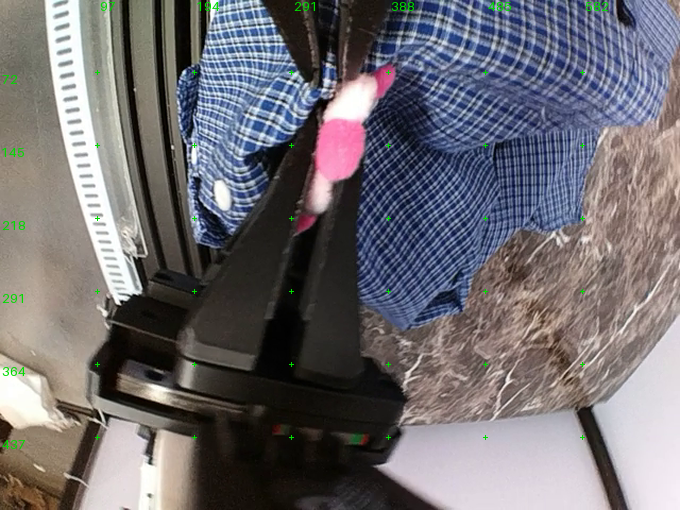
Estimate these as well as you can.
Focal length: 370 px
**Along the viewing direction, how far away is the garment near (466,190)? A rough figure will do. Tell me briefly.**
That's 226 millimetres.

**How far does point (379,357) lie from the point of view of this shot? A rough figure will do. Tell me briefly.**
Roughly 446 millimetres from the viewpoint.

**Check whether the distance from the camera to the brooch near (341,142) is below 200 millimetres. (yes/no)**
Yes

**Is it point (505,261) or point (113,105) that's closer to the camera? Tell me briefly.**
Point (113,105) is closer to the camera.

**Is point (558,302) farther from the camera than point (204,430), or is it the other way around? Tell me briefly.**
The more distant is point (558,302).

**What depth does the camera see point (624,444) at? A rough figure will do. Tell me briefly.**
Looks like 519 millimetres.

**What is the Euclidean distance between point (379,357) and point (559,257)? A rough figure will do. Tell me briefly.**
The distance is about 247 millimetres.

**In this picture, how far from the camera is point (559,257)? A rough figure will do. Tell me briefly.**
About 357 millimetres.

